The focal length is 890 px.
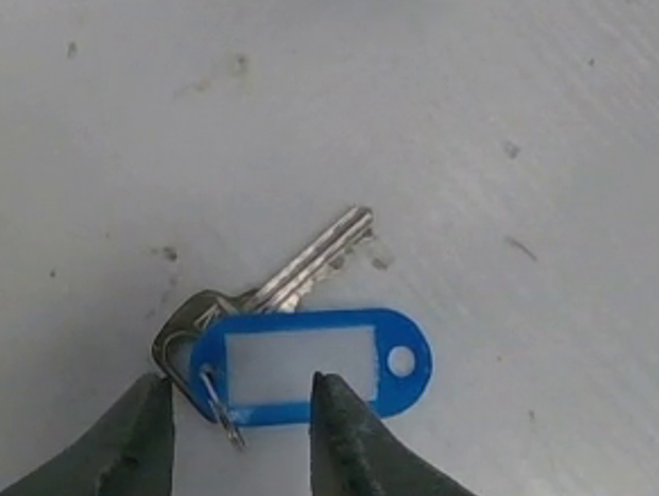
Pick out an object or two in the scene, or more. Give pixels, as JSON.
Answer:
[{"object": "blue tag", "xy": [318, 368]}]

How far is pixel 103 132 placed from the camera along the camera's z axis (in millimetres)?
180

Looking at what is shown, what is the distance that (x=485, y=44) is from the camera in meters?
0.193

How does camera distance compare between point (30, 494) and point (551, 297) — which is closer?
point (30, 494)

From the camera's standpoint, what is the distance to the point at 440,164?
188 millimetres

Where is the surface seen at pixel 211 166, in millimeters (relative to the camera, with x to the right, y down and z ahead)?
(-24, -17, 182)

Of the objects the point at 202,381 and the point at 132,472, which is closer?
the point at 132,472

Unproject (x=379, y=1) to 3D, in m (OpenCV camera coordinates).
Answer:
(0.010, -0.052, 0.192)

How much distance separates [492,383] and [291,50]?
0.263ft

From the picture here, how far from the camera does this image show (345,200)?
18.5cm

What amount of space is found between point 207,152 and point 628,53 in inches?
3.64

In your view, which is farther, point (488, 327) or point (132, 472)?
point (488, 327)

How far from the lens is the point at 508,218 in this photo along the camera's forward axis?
18.8 centimetres

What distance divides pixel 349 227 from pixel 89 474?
99 millimetres

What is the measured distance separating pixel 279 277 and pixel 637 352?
0.247 feet

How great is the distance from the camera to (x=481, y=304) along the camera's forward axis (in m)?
0.185

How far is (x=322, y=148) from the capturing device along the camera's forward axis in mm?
186

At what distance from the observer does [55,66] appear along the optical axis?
18.1 centimetres
